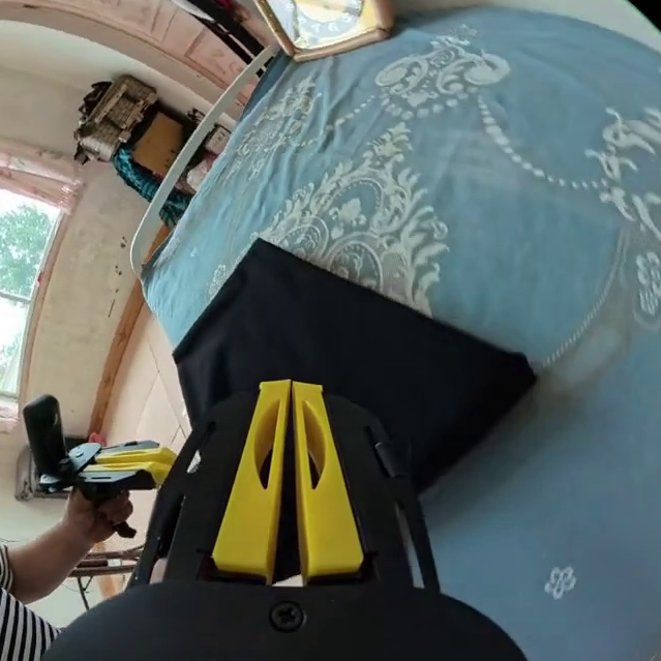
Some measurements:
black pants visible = Yep
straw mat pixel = No straw mat in view
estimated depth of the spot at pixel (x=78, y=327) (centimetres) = 236.9
